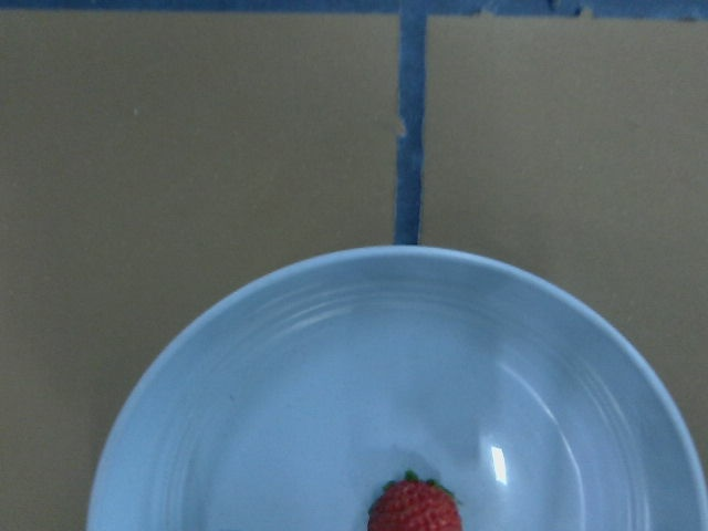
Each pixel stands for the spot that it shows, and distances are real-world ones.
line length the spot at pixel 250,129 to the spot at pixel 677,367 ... 189 mm.
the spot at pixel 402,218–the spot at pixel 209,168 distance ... 76 mm.
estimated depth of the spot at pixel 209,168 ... 197 mm.
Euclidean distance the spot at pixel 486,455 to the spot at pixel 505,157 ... 114 mm.
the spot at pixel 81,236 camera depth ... 199 mm.
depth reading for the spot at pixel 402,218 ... 196 mm.
